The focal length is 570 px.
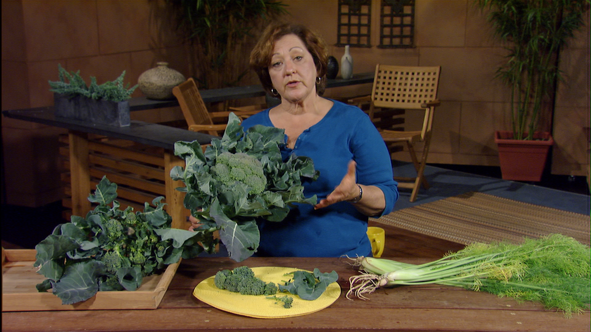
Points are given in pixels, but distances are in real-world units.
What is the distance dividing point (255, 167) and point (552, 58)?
4.73m

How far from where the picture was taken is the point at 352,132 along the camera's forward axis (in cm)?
174

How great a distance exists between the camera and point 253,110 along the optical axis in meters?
4.66

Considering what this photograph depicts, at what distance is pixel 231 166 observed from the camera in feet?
4.31

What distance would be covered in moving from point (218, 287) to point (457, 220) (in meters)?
2.95

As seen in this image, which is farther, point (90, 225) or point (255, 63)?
point (255, 63)

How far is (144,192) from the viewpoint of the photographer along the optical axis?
366 cm

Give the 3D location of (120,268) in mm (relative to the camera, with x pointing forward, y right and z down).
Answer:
(1234, -381, 223)

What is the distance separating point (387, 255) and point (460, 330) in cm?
192

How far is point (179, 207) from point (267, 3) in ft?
11.5

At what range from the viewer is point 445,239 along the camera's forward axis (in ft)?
11.5

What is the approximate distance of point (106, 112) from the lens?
10.1 feet

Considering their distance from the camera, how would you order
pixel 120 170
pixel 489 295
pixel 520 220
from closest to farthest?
pixel 489 295
pixel 120 170
pixel 520 220

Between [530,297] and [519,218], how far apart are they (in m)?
3.02

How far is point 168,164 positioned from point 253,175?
63.0 inches

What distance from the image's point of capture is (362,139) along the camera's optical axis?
173 centimetres

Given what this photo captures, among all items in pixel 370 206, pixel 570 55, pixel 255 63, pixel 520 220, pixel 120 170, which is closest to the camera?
pixel 370 206

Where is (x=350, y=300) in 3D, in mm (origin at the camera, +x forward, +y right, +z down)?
(1244, 121, 295)

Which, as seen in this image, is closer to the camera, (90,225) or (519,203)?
(90,225)

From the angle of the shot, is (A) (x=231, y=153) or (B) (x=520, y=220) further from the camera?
(B) (x=520, y=220)

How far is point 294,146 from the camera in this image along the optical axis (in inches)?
69.4

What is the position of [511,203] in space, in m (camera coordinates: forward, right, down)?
(4.41, 1.68, 0.30)

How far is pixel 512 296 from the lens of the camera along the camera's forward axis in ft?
4.12
